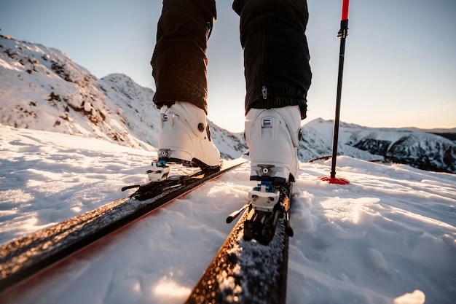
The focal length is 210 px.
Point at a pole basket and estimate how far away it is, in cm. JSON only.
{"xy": [334, 180], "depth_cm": 72.7}
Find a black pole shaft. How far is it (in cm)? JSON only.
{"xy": [338, 97], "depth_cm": 78.1}
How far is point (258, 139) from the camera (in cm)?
45.0
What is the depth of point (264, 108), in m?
0.457
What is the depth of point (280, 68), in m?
0.443
